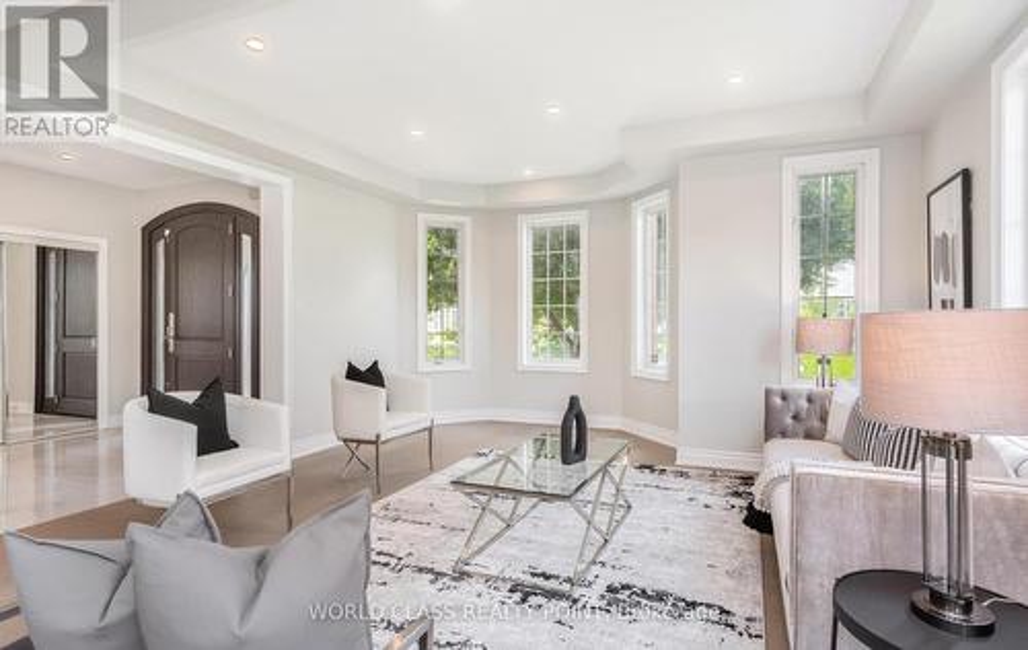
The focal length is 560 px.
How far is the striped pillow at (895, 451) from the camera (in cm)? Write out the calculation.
Endpoints: (872, 448), (920, 448)
Real size ~ 21.5 cm
Apparent size = 920 - 872 = 48 px
Depth = focal length * real size / apparent size = 560 * 21.5 / 48 = 250.8 cm
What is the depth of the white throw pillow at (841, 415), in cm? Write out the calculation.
Endpoints: (846, 381), (838, 442)
Real size ~ 38.8 cm
Apparent size = sqrt((846 - 838)**2 + (442 - 381)**2) = 62 px
Depth = focal length * real size / apparent size = 560 * 38.8 / 62 = 350.5 cm
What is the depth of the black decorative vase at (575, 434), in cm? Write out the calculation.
Endpoints: (574, 394), (574, 464)
Real size ~ 39.1 cm
Apparent size = 464 - 394 = 70 px
Depth = focal length * real size / apparent size = 560 * 39.1 / 70 = 312.8 cm
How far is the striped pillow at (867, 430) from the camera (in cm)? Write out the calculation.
Endpoints: (857, 400), (870, 460)
Real size ~ 33.3 cm
Apparent size = sqrt((870 - 857)**2 + (460 - 400)**2) = 61 px
Depth = focal length * real size / apparent size = 560 * 33.3 / 61 = 305.7 cm
